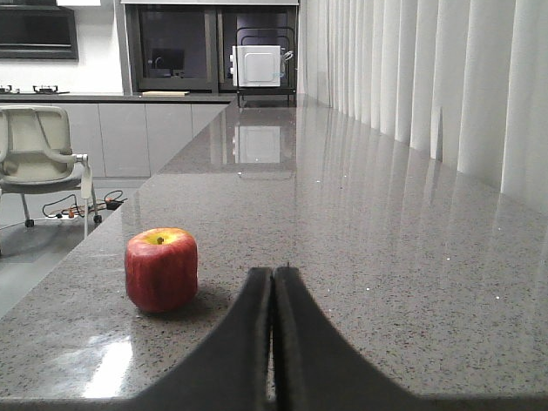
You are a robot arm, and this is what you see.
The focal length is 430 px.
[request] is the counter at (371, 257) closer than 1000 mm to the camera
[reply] Yes
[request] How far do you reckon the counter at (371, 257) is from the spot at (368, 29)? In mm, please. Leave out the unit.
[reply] 1503
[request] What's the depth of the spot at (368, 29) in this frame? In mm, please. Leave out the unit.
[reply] 1753
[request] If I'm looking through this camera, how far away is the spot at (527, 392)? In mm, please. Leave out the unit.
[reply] 299
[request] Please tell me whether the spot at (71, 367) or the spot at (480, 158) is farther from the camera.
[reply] spot at (480, 158)
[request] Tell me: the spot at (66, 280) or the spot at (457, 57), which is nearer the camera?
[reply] spot at (66, 280)
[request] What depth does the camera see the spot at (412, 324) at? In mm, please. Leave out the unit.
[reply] 374
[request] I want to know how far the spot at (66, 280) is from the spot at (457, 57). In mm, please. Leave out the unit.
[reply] 930
